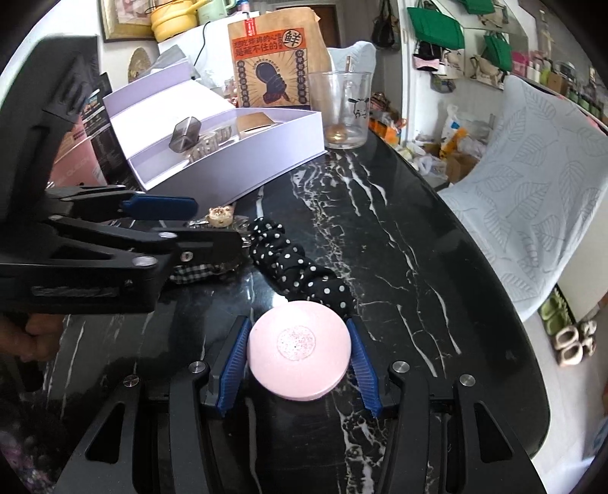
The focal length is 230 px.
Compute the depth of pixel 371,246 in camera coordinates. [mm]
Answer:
I'd estimate 168 mm.
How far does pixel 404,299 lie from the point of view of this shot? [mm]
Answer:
Somewhere near 136 mm.
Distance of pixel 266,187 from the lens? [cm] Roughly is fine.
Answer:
I'd estimate 24 cm.
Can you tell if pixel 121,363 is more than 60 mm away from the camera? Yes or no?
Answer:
yes
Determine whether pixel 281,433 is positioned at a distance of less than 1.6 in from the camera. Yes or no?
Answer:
no
